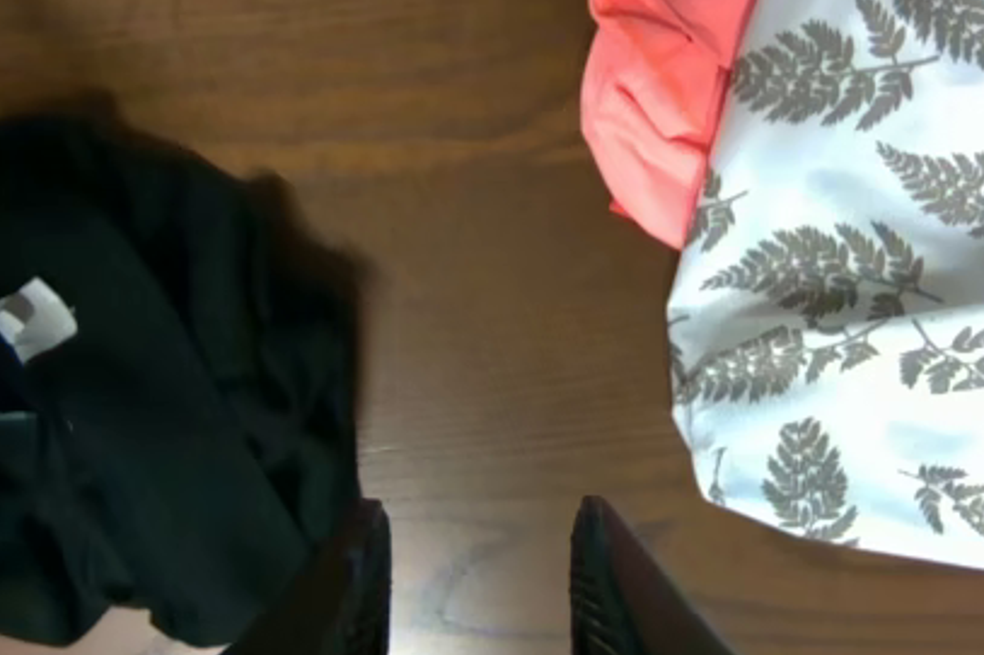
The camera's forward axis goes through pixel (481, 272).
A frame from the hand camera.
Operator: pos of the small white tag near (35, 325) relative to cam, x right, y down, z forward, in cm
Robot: (-19.0, 2.3, 33.2)
